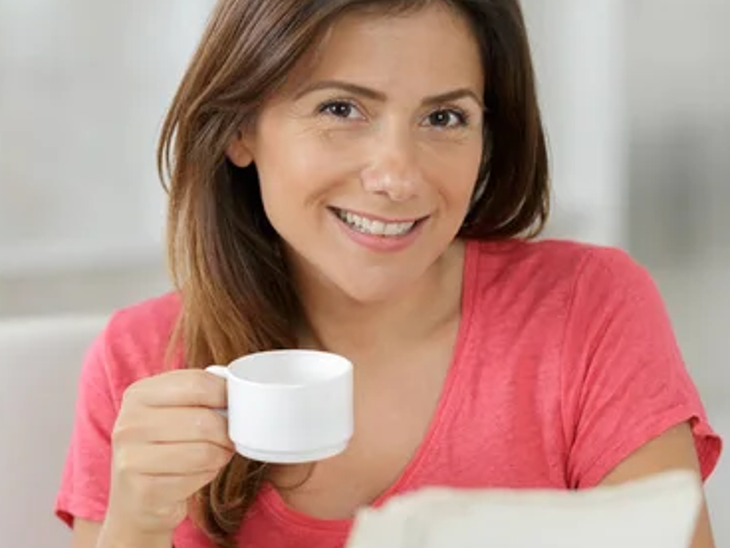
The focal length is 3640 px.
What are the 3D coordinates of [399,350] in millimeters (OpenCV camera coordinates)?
(29, 63, 3024)

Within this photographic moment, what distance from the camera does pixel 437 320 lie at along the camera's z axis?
3049 millimetres

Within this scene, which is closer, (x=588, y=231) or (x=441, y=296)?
(x=441, y=296)

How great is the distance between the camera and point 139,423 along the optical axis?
8.18 feet

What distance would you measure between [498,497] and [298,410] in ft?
1.92

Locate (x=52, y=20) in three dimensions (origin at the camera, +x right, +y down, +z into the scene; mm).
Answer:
(-498, -404, 5804)

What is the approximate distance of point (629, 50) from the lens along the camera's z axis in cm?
686

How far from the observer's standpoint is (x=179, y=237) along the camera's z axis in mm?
3085

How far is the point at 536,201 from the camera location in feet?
10.2

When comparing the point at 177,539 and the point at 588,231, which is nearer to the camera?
the point at 177,539

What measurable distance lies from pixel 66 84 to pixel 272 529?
299 cm

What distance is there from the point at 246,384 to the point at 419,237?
468 mm

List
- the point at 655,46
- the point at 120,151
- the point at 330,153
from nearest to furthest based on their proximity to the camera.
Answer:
the point at 330,153
the point at 120,151
the point at 655,46

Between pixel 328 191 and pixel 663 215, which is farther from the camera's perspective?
pixel 663 215

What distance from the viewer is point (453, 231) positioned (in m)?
2.83

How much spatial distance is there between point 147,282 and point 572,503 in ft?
14.4

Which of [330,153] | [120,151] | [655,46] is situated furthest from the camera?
[655,46]

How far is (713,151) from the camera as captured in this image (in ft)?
23.2

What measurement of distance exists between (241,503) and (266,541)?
45 mm

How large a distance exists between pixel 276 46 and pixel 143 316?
0.41 m

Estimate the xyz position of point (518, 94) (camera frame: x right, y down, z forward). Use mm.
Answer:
(126, -147, 2987)

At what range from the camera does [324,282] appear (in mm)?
3080

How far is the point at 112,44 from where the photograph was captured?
5.84 m
